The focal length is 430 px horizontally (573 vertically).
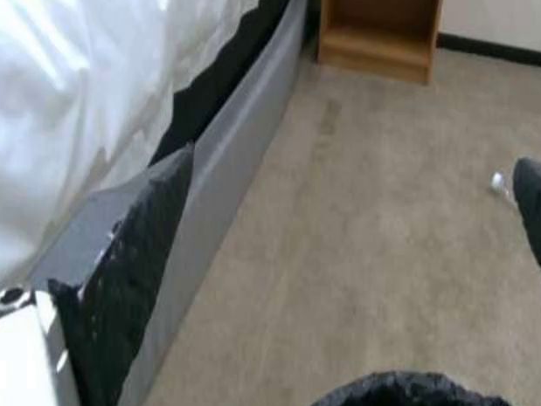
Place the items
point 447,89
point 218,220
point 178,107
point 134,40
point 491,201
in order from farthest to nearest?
1. point 447,89
2. point 491,201
3. point 218,220
4. point 178,107
5. point 134,40

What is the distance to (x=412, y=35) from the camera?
1.56m

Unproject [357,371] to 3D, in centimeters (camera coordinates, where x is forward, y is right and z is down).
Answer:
(71.2, 14.7, 21.0)

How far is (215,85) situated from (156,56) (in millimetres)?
368

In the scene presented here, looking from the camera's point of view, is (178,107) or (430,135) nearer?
(178,107)

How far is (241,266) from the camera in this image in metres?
0.87

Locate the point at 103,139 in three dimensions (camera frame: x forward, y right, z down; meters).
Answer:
(0.444, -0.164, -0.048)

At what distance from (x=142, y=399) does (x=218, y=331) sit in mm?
146

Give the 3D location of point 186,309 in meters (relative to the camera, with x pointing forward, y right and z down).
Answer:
(0.792, -0.146, 0.141)

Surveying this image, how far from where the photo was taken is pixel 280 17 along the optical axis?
49.74 inches

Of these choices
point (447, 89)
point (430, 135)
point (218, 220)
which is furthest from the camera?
point (447, 89)

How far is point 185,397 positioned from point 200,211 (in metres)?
0.22

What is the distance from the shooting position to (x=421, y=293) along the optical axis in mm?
818

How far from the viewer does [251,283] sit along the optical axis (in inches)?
33.17

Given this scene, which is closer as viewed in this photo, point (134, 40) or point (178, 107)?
point (134, 40)

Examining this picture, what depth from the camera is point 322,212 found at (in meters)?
0.98

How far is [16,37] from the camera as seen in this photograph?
0.34 metres

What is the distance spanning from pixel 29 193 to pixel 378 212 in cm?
75.3

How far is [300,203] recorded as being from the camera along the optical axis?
1.00m

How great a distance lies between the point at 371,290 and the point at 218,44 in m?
0.44

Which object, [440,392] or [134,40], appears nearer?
[440,392]

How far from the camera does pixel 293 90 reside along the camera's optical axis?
4.443ft

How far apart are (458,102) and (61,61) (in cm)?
126.5
